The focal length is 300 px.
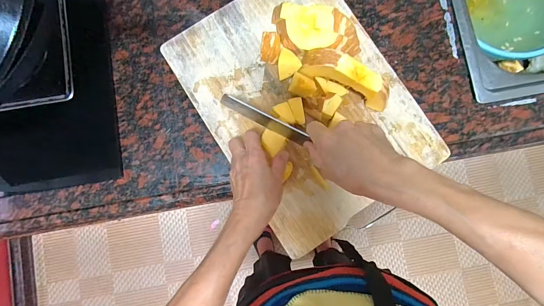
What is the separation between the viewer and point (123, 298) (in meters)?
1.233

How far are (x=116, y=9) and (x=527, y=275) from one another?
24.28 inches

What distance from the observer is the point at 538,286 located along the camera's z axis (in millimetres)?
232

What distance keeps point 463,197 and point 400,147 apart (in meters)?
0.199

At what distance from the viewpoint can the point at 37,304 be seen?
3.923 feet

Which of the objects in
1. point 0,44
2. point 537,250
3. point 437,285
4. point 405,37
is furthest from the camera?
point 437,285

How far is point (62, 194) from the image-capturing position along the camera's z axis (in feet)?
1.529

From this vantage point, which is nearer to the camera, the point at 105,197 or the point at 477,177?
the point at 105,197

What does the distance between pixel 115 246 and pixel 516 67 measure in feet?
4.792

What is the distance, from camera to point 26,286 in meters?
1.176

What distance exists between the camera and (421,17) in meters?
0.490

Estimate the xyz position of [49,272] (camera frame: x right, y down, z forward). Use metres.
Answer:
(-0.925, 0.498, 1.227)

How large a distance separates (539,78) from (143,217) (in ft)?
4.254

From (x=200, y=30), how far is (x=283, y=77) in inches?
6.04

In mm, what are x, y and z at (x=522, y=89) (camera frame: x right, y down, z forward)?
(405, -102, 478)

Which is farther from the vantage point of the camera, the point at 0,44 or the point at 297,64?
the point at 297,64

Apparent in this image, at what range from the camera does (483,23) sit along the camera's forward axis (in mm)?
611

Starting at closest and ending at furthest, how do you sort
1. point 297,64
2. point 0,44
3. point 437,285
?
1. point 0,44
2. point 297,64
3. point 437,285

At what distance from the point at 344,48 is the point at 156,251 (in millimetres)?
1139

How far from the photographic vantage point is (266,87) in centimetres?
45.8

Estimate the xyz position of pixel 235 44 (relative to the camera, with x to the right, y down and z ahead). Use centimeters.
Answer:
(-5.6, -17.0, 46.2)

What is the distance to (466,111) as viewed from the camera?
0.480 metres

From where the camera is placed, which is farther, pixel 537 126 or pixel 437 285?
pixel 437 285
